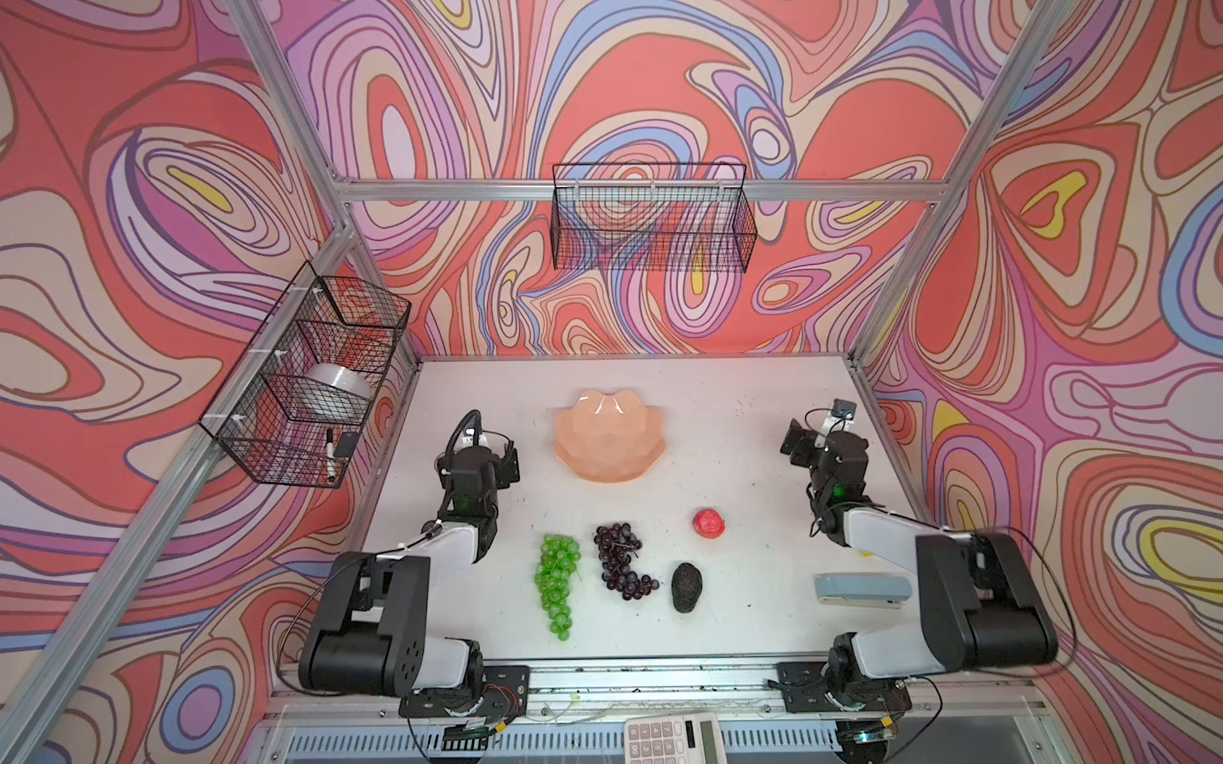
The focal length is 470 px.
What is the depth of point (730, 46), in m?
0.78
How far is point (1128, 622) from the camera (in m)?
0.61
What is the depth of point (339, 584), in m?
0.46
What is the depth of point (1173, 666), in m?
0.56
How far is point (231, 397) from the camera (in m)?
0.66
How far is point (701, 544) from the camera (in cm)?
91.0
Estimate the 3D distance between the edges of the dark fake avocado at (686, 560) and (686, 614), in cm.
8.8
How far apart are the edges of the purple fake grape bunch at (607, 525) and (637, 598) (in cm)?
13.8
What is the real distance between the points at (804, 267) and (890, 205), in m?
0.20
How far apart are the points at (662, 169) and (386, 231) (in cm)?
59.3
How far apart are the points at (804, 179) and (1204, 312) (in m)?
0.60
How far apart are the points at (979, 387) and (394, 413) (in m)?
1.27
